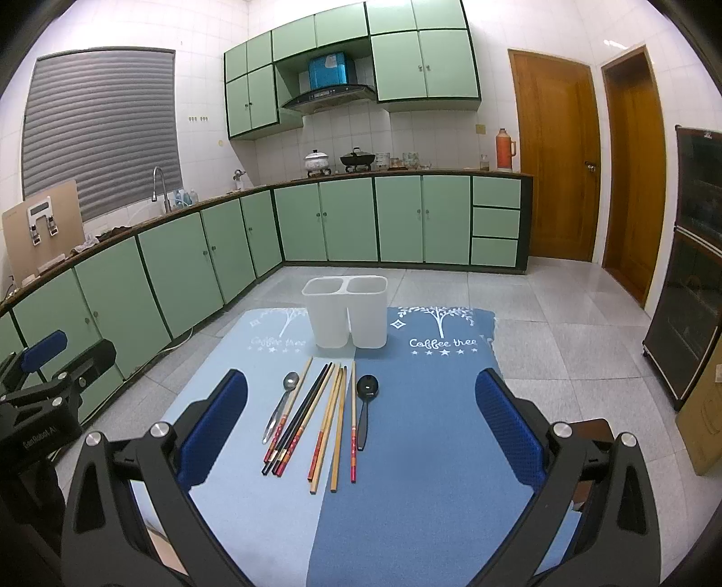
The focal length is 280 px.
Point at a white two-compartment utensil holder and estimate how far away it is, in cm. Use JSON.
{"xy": [337, 302], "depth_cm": 48.8}
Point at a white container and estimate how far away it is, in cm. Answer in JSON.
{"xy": [369, 304], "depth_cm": 47.8}
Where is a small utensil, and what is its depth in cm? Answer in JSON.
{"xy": [289, 382], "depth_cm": 45.0}
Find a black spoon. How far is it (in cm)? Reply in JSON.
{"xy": [367, 388], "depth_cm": 42.1}
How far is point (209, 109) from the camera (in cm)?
190.8
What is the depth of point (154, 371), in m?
1.237
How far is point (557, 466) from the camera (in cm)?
4.9
